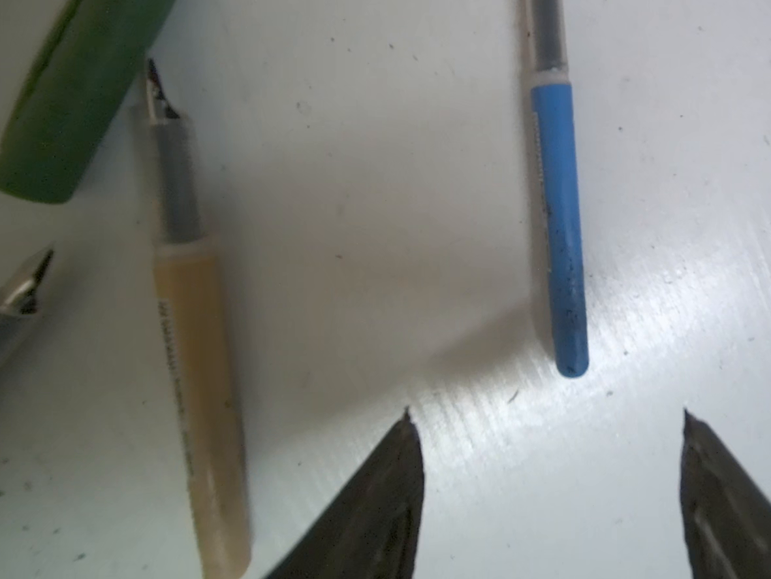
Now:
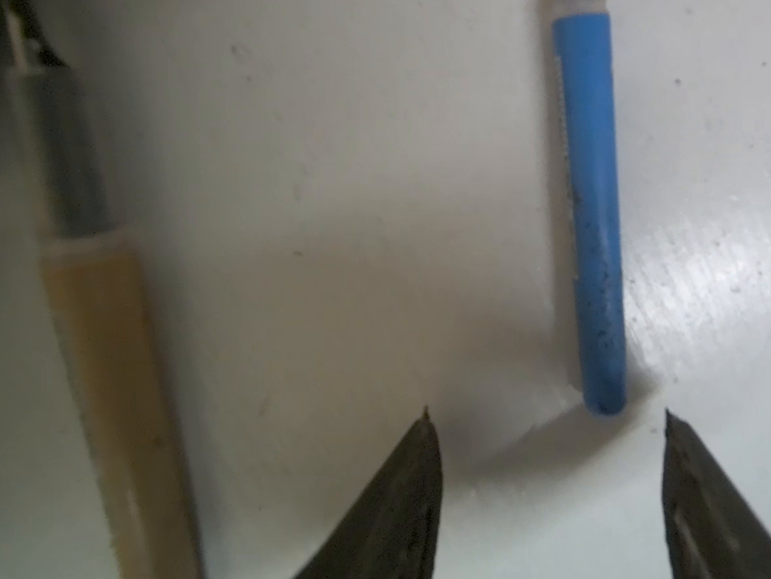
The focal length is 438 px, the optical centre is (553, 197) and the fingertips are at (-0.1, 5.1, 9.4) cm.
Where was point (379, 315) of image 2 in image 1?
[398, 300]
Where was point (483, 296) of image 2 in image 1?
[478, 284]
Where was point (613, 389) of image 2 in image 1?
[578, 355]
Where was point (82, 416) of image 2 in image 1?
[176, 380]
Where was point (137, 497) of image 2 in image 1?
[210, 447]
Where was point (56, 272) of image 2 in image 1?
[164, 269]
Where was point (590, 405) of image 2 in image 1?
[560, 367]
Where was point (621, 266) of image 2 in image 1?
[582, 263]
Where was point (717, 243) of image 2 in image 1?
[652, 246]
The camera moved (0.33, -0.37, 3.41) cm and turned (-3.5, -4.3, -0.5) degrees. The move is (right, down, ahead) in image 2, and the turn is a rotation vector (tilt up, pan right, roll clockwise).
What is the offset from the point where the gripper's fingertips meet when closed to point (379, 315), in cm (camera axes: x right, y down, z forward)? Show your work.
In image 1: (398, 300)
Lens distortion: small
With the camera's turn undone = (398, 300) rotated by (3.5, 4.3, 0.5) degrees = (435, 269)
Parallax in x = 435 − 379 = 56 px
Pixels from centre = 435 − 553 = -118 px
Depth = (focal length × move right − pixels from centre × move ahead) ÷ parallax = (438 × 0.33 − (-118) × 3.41) ÷ 56 = (144.54 − (-402.38)) ÷ 56 = 546.92 ÷ 56 = 9.8 cm
Right of the camera = (x − centre x) × depth ÷ focal length = (379 − 553) × 9.8 ÷ 438 = -3.9 cm
Down from the camera = (y − centre y) × depth ÷ focal length = (315 − 197) × 9.8 ÷ 438 = 2.6 cm
Offset = (right, down, depth) − fingertips = (-3.9, 2.6, 9.8) − (-0.1, 5.1, 9.4) = (-3.8, -2.5, 0.4) cm
Between the fingers? no
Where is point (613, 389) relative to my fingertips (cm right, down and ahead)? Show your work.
In image 1: (578, 355)
Lens distortion: small
With the camera's turn undone = (578, 355) rotated by (3.5, 4.3, 0.5) degrees = (609, 327)
Parallax in y = 327 − 389 = -62 px
Pixels from centre = 327 − 197 = 130 px
Depth = (focal length × move down − pixels from centre × move ahead) ÷ parallax = (438 × (-0.37) − 130 × 3.41) ÷ (-62) = (-162.06 − 443.3) ÷ (-62) = -605.36 ÷ (-62) = 9.8 cm
Right of the camera ≈ 1.4 cm
Down from the camera ≈ 4.0 cm
Offset = (right, down, depth) − fingertips = (1.4, 4.0, 9.8) − (-0.1, 5.1, 9.4) = (1.5, -1.1, 0.4) cm
Between the fingers? maybe
